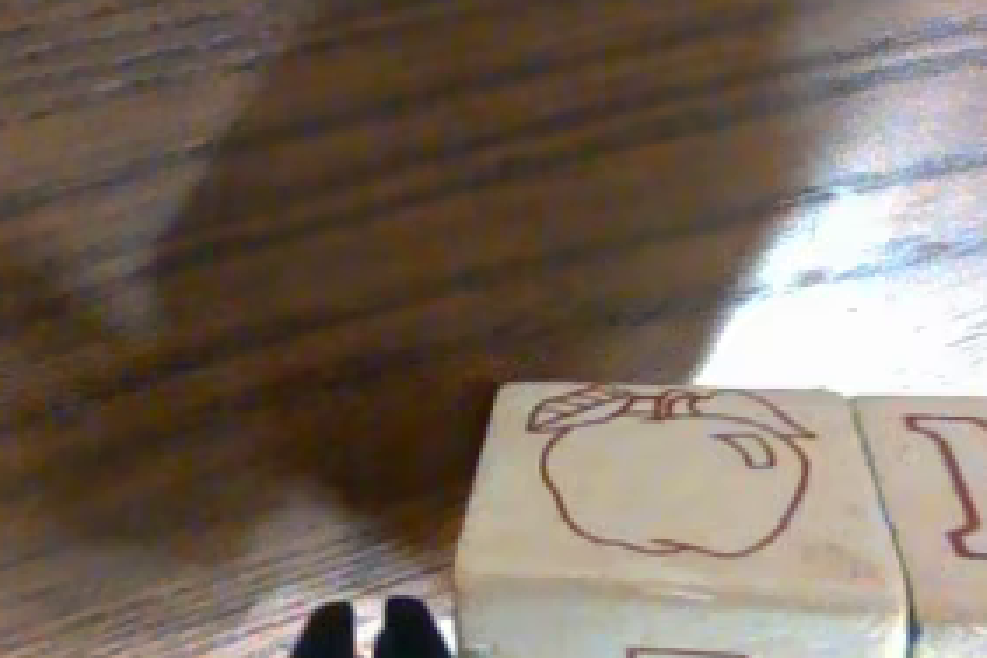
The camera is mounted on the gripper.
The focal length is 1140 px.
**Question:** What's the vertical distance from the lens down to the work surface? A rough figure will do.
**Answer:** It's 0.09 m up.

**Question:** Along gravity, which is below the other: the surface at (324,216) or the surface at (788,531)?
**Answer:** The surface at (324,216) is lower.

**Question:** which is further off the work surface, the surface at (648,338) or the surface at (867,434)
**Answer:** It's the surface at (867,434).

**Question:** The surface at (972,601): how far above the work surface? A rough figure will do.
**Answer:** Its height is 0.04 m.

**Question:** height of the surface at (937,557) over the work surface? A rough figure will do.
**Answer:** It's 0.04 m up.

